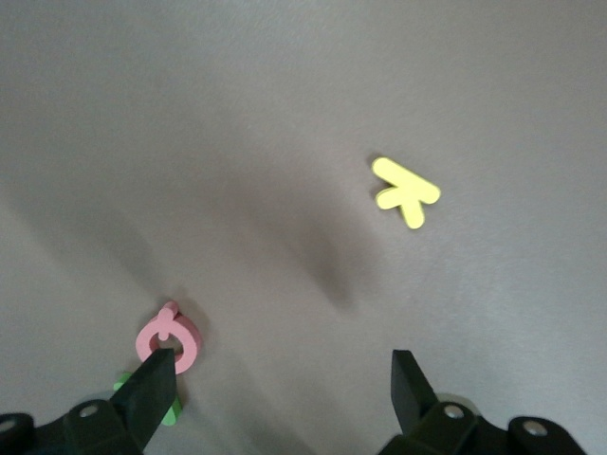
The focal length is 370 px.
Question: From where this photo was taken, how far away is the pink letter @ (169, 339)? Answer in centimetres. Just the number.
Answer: 19.7

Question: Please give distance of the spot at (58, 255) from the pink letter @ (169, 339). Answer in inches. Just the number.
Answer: 2.9

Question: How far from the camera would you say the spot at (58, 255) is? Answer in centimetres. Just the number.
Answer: 19.1

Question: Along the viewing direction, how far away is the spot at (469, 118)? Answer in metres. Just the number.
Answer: 0.167

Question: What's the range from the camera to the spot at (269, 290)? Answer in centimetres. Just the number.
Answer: 19.0

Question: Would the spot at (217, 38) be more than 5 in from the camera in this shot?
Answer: Yes.

